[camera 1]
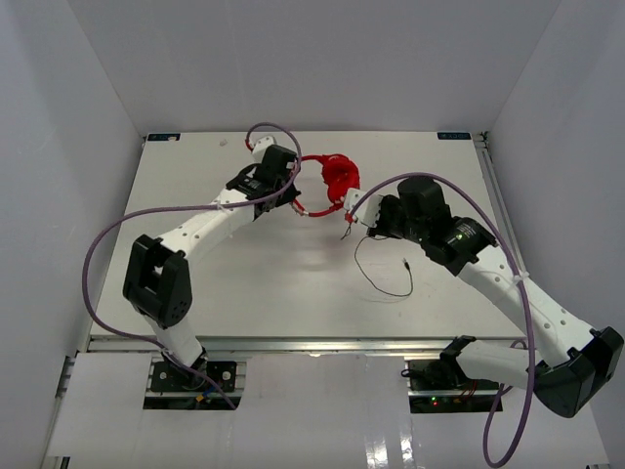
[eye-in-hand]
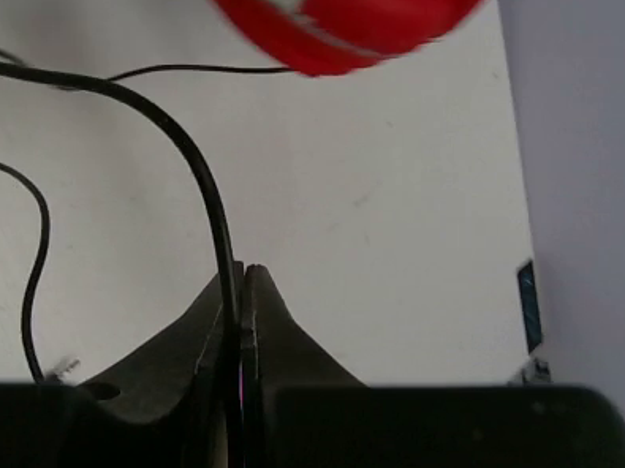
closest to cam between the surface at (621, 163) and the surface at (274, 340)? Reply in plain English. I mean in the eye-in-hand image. Between the surface at (621, 163) and the surface at (274, 340), the one more in the foreground is the surface at (274, 340).
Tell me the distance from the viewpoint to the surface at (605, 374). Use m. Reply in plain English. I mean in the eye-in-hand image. Along the camera's viewing axis, the surface at (605, 374) is 0.705 m out.
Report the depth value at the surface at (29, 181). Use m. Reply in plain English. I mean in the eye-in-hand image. Looking through the camera, the surface at (29, 181) is about 0.334 m away.
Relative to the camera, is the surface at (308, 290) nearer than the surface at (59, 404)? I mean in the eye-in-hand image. No
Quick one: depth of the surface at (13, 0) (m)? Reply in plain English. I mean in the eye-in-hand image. The surface at (13, 0) appears at a camera distance of 0.316 m.
